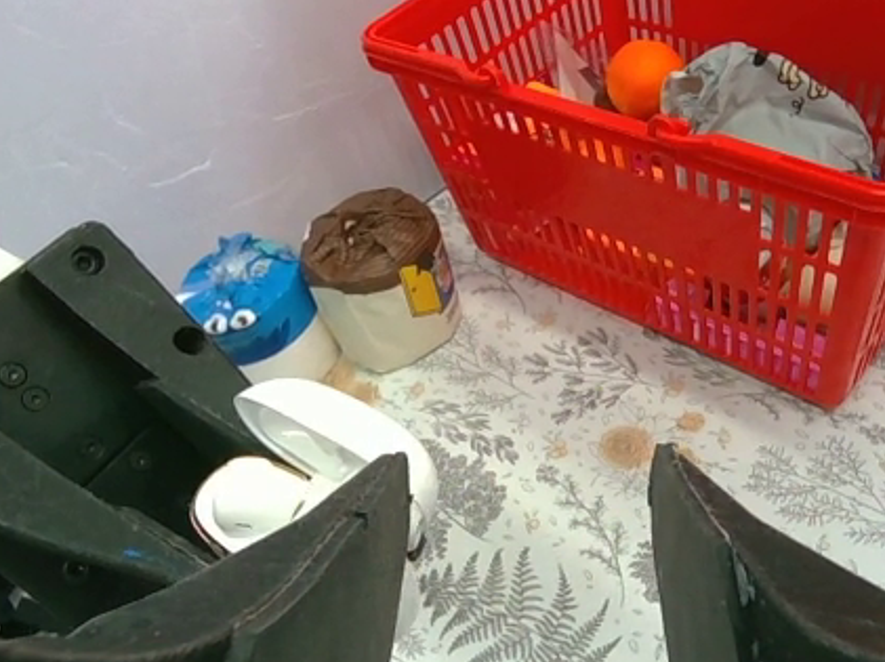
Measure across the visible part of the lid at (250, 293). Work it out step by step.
True size ≈ 10.6 cm
Edge pixels: (212, 252), (294, 340)
Apparent size = √((294 - 212)² + (340 - 252)²) = 120 px
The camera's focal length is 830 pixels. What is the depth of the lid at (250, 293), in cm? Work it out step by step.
Depth = focal length × true size / apparent size = 830 × 10.6 / 120 = 73.3 cm
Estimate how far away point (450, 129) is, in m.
0.663
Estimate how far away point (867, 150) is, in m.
0.635
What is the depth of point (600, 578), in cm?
57.4
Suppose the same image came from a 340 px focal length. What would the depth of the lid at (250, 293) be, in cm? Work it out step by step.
Depth = focal length × true size / apparent size = 340 × 10.6 / 120 = 30.0 cm
